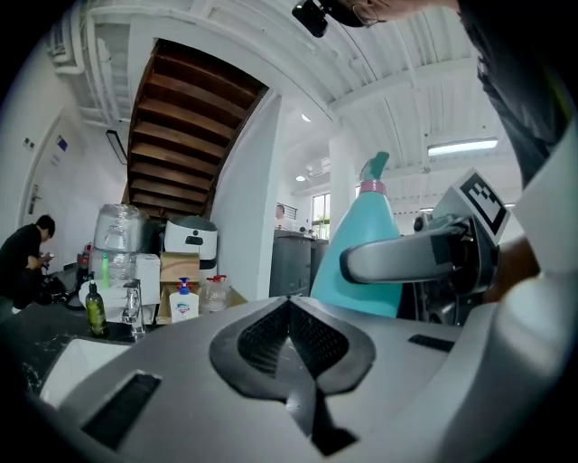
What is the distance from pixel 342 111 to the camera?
3.915 ft

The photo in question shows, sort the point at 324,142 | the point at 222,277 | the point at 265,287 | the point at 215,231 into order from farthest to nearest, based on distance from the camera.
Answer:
the point at 324,142, the point at 215,231, the point at 222,277, the point at 265,287

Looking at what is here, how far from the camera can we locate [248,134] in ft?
4.831

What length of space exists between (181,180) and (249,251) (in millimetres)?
1539

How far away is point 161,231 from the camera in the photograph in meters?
1.477

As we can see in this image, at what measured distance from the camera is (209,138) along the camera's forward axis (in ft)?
4.346

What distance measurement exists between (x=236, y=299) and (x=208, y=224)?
772mm

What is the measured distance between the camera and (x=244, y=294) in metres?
0.943

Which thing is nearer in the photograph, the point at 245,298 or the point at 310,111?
the point at 245,298

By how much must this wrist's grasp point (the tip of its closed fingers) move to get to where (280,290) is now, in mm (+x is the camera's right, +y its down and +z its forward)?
(-76, 452, 976)

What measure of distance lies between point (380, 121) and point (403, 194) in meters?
2.885

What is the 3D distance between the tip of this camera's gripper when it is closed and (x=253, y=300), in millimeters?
881

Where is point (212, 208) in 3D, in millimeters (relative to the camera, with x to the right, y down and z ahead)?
(-1338, -390, 2209)

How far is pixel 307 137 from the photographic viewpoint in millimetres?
4053

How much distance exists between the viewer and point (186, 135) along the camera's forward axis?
3.804ft

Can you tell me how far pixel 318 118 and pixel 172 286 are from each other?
2126mm

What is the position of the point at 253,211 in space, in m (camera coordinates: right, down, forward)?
(-0.266, -0.147, 1.005)

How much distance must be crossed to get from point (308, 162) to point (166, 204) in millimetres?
5139

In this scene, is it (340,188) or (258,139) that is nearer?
(258,139)

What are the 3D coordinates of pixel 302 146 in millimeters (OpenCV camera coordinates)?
(484, -3036, 4425)

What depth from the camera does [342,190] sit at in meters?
1.387

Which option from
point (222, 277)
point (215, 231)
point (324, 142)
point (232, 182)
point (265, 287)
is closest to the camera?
point (265, 287)

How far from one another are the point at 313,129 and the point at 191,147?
150.12 inches

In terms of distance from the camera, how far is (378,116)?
1.259 meters

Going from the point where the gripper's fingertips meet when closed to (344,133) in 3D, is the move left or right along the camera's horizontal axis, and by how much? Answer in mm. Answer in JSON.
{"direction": "right", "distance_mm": 694}

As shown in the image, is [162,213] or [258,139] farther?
[162,213]

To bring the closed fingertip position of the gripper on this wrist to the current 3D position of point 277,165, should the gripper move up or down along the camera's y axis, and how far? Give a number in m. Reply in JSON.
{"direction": "up", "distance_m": 0.542}
